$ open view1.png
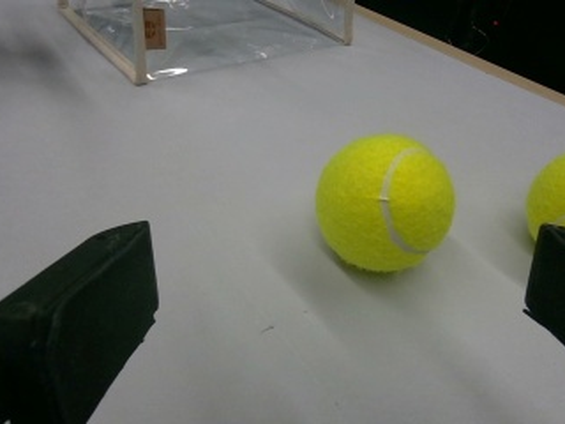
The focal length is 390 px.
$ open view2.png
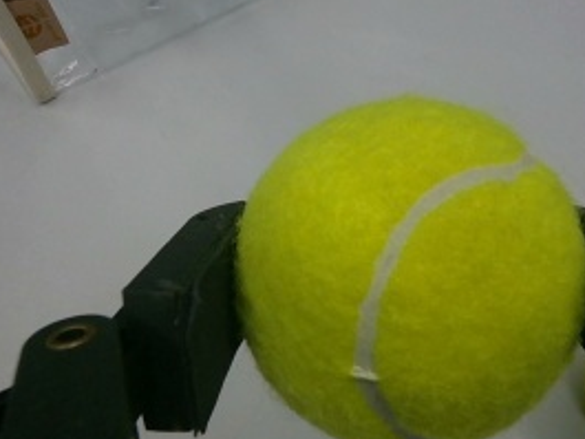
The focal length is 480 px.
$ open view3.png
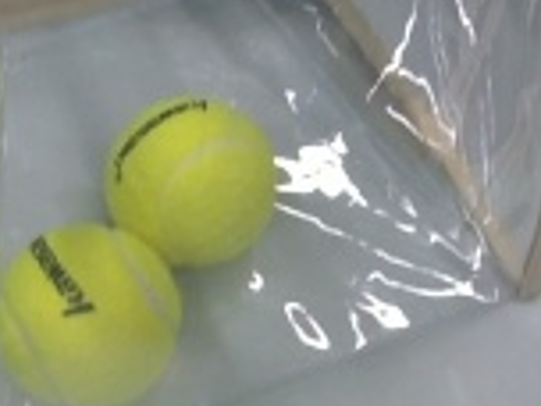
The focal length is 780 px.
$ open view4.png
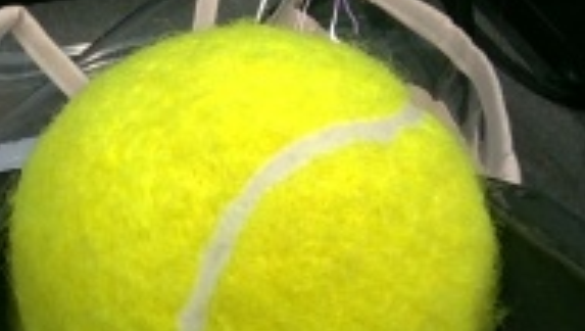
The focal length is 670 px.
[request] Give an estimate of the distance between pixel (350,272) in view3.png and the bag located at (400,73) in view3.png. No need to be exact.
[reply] The real-world distance between pixel (350,272) in view3.png and the bag located at (400,73) in view3.png is approximately 11 centimetres.
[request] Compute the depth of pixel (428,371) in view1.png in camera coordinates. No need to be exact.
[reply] The depth of pixel (428,371) in view1.png is 16 centimetres.
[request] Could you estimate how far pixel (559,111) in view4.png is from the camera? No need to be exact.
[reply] Relative to the camera, pixel (559,111) in view4.png sits at a depth of 160 centimetres.
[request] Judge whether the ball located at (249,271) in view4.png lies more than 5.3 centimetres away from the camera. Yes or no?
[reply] yes
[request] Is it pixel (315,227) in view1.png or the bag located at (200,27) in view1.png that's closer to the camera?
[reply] Checking pixel (315,227) in view1.png against the bag located at (200,27) in view1.png, the one with less depth is pixel (315,227) in view1.png.
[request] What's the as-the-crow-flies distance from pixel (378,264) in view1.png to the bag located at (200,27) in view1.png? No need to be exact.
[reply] The 3D distance between pixel (378,264) in view1.png and the bag located at (200,27) in view1.png comes to 38 centimetres.
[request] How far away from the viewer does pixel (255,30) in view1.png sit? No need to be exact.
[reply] The camera sees pixel (255,30) in view1.png at a depth of 45 centimetres.
